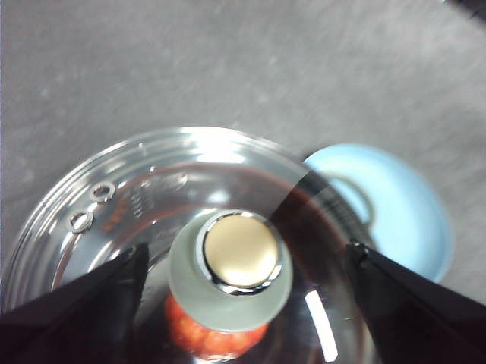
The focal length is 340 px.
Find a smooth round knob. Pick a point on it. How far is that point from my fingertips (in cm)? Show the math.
Where the fingertips would meet: at (248, 252), depth ≈ 13.3 cm
Smooth round knob: at (240, 243), depth ≈ 18.1 cm
Forward = object depth - fingertip depth = 18.1 - 13.3 = 4.8 cm
Right of the fingertips ≈ -0.4 cm
Down from the fingertips ≈ 0.5 cm
Total distance = √(forward² + right² + down²) = √(4.8² + (-0.4)² + 0.5²) = 4.8 cm
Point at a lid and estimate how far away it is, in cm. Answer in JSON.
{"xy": [230, 303], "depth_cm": 18.7}
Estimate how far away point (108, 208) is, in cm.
26.0
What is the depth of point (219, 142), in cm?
28.9
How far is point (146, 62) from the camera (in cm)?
50.9
